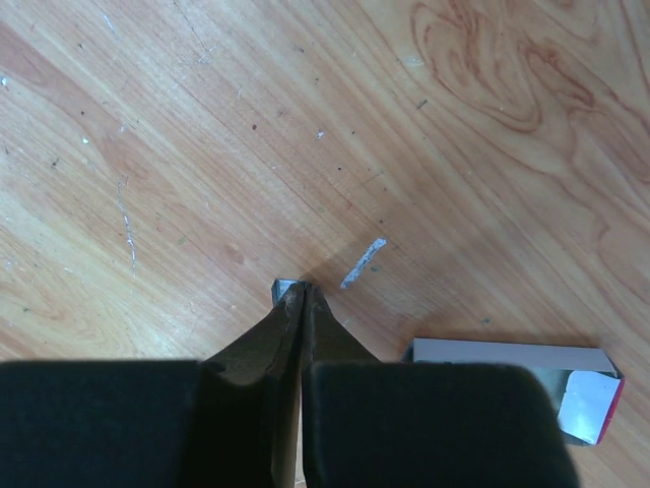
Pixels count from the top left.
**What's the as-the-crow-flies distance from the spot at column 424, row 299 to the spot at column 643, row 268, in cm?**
7.0

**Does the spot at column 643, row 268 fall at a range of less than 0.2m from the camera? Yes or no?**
Yes

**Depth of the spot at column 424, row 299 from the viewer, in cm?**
14.5

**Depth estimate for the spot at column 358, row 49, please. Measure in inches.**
4.2

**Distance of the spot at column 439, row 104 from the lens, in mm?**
110

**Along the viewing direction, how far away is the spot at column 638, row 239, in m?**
0.121

